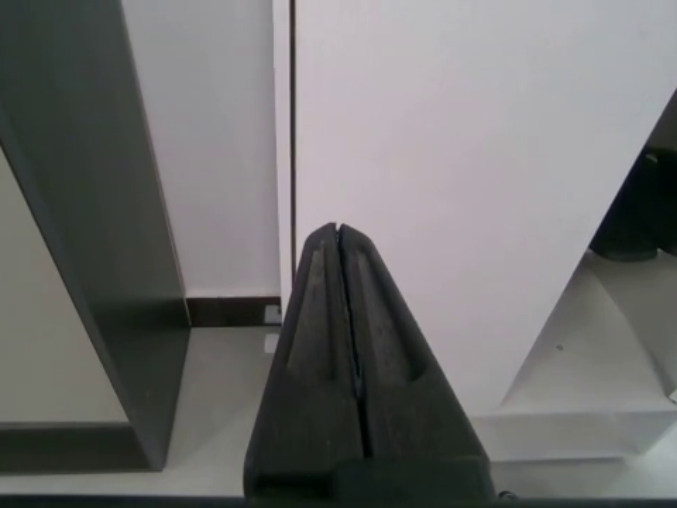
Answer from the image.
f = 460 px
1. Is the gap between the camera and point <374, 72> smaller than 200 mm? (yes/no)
no
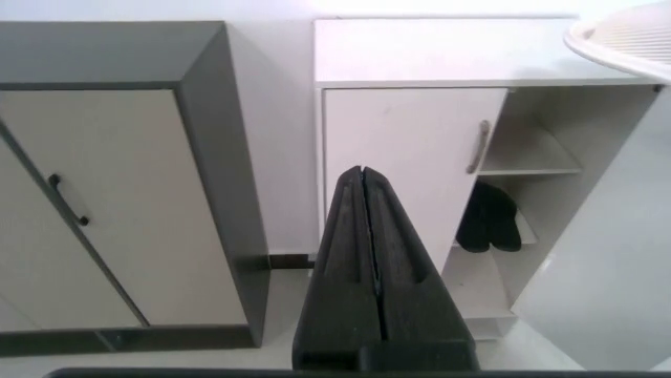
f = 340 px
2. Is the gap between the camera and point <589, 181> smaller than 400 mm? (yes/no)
no
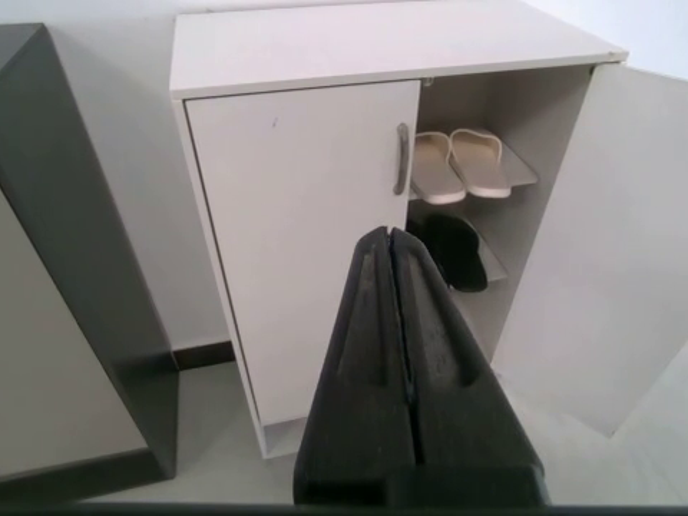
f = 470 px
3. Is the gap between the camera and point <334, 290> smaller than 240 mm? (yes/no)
no
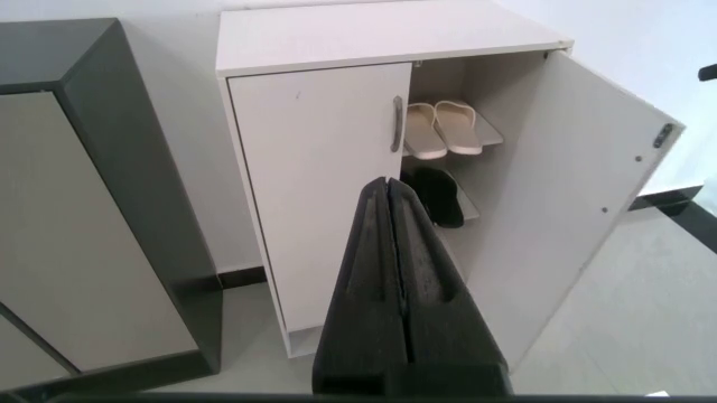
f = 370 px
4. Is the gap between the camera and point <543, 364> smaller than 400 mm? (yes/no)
no
